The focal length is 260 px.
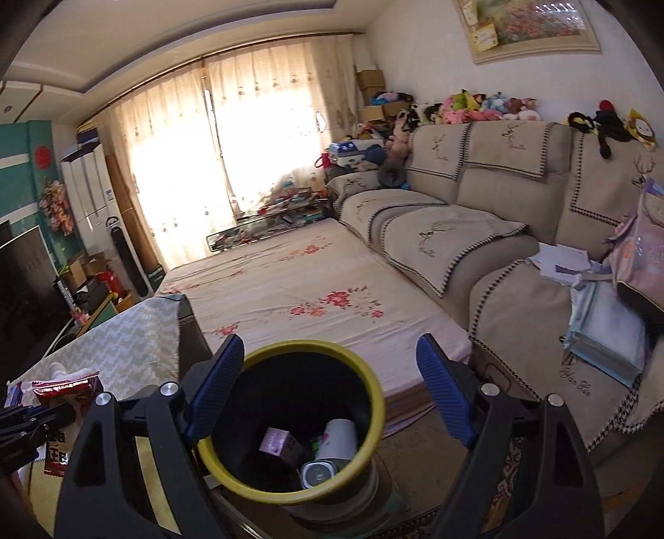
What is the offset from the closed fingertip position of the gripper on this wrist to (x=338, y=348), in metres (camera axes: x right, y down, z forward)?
(0.011, 0.064, 0.192)

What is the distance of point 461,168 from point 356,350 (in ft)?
4.147

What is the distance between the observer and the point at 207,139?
216.3 cm

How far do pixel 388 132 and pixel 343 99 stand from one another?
2.274 feet

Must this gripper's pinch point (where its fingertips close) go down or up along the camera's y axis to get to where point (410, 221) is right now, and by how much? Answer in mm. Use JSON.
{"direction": "up", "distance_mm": 282}

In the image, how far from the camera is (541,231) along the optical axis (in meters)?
0.848

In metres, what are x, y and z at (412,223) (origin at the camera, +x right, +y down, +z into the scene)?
(0.401, -0.233, 1.172)

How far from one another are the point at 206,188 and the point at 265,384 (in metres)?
2.579

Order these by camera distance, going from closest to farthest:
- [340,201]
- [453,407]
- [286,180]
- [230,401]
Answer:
1. [453,407]
2. [230,401]
3. [340,201]
4. [286,180]

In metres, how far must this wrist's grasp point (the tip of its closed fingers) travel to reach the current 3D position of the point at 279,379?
0.267

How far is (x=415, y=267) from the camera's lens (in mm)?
1072

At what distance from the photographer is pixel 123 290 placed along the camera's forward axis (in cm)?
186.7

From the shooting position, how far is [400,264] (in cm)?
119.0

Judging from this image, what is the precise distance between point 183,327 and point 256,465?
1.090ft

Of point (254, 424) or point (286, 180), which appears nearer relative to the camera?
point (254, 424)

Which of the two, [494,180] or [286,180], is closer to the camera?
[494,180]

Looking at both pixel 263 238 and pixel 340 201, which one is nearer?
pixel 340 201

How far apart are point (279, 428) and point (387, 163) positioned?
2.026 m

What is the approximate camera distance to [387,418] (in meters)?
0.770

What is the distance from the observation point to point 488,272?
0.761 m

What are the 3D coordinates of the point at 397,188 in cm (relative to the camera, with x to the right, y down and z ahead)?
(54.8, -67.6, 193.9)

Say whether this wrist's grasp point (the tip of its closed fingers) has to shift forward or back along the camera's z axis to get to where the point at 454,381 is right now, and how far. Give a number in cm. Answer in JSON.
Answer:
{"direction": "back", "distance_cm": 5.2}

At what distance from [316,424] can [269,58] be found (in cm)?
299.5

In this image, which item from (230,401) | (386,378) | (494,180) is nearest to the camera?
(230,401)

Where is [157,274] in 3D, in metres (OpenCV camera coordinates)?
(-1.856, 0.028, 2.312)

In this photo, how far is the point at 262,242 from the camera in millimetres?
2285

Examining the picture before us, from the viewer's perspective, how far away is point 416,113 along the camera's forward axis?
71.12 inches
